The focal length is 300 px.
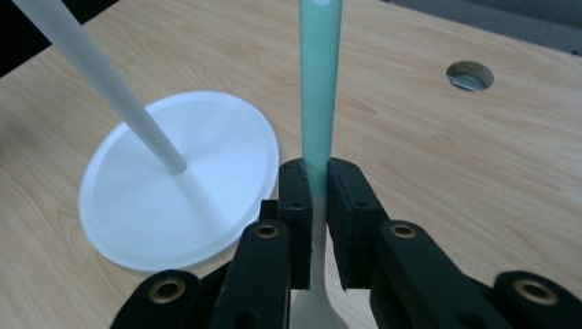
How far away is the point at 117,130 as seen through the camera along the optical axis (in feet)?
1.120

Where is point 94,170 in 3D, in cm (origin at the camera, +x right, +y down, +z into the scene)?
(-20.9, 0.7, 31.6)

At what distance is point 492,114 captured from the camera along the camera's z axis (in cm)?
30.7

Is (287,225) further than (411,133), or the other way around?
(411,133)

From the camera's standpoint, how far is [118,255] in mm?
263

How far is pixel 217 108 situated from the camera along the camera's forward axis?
339 mm

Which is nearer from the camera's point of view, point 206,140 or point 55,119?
point 206,140

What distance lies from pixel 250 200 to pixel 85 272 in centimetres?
16.2

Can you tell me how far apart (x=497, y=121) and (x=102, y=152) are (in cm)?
42.0

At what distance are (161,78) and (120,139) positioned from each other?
107mm

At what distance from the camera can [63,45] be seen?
0.169 m

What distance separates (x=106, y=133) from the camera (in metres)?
0.355

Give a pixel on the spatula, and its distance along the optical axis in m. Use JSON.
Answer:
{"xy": [319, 103], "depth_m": 0.086}

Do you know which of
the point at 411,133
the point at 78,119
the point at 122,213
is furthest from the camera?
the point at 78,119

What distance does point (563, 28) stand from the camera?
113.0 centimetres

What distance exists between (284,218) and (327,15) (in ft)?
0.170

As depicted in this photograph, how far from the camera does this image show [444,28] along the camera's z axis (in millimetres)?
381

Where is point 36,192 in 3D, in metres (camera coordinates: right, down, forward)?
(-0.276, 0.031, 0.322)
